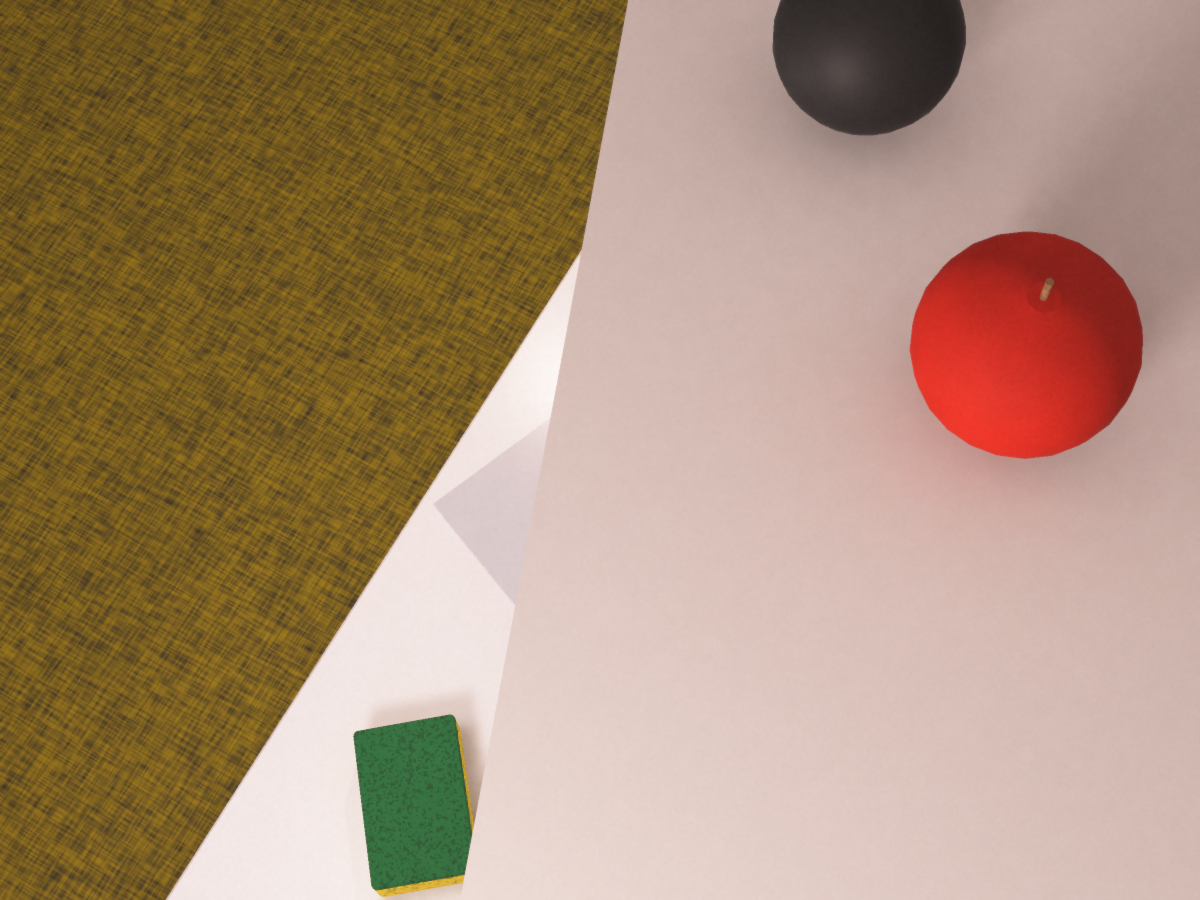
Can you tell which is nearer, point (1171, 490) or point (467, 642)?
point (1171, 490)

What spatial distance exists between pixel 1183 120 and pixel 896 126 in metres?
0.111

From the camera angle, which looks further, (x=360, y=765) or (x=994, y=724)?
(x=360, y=765)

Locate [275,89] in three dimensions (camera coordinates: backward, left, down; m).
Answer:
(-2.249, 0.396, -0.440)

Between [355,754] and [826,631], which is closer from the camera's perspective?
[826,631]

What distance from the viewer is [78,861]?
6.235 feet

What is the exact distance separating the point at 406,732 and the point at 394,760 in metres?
0.021

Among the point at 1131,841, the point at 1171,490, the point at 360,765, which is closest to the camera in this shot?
the point at 1131,841

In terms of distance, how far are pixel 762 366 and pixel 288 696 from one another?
1410 millimetres

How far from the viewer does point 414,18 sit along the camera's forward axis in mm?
2280

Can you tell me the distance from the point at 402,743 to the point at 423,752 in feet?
0.053

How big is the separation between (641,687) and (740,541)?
5.9cm

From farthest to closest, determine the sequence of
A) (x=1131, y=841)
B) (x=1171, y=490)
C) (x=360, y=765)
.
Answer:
(x=360, y=765), (x=1171, y=490), (x=1131, y=841)

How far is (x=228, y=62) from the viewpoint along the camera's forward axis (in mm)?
2267

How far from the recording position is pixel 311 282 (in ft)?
7.040

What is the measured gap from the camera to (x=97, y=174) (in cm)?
221.4

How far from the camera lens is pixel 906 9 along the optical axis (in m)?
0.610

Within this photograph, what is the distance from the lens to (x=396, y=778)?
1.253 meters

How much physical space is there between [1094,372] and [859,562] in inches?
3.88

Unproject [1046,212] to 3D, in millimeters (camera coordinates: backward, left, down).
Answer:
(-651, -158, -84)

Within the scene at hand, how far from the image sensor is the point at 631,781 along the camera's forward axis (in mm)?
580

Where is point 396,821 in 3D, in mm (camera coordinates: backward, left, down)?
(-1242, 137, 250)

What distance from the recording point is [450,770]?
1.254m
